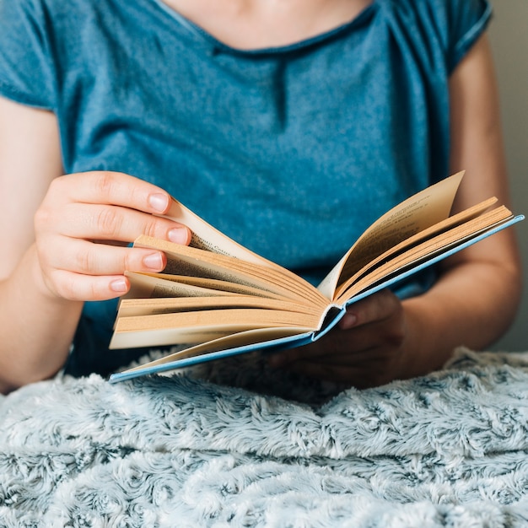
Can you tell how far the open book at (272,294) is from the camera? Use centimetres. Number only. 56.6
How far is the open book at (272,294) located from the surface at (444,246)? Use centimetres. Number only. 10.2
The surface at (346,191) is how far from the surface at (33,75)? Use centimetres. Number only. 27.6
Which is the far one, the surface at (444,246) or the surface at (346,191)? surface at (346,191)
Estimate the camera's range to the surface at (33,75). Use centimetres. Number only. 79.4
